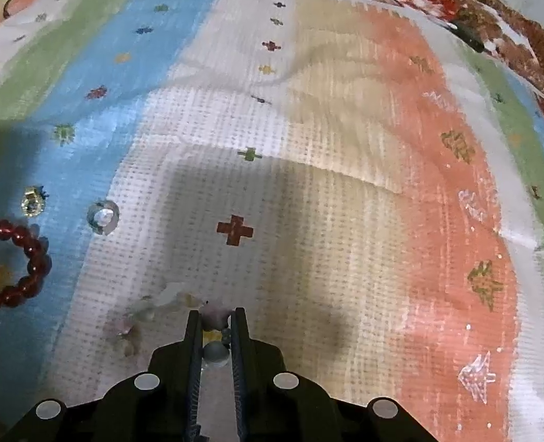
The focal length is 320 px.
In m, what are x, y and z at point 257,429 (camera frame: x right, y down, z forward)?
(-0.002, 0.049, 0.064)

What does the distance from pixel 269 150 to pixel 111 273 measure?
0.421 feet

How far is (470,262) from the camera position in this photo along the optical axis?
0.204m

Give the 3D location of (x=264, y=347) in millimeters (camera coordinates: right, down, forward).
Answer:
(-2, 40, 96)

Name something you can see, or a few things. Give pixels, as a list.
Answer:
- pale bead bracelet [164, 308]

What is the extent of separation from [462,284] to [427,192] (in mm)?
73

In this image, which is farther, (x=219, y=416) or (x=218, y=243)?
(x=218, y=243)

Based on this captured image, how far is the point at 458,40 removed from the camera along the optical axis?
0.434m

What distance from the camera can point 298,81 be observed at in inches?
10.26

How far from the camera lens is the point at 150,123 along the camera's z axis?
213mm

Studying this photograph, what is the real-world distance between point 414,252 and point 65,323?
21.8 centimetres

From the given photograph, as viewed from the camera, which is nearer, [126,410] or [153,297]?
[126,410]

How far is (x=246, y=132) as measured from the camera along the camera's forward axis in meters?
0.219

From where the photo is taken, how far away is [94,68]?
0.811ft

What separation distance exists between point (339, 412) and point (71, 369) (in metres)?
0.139

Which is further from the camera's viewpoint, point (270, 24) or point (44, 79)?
point (270, 24)

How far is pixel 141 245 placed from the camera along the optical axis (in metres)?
0.169

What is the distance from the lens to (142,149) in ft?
0.661
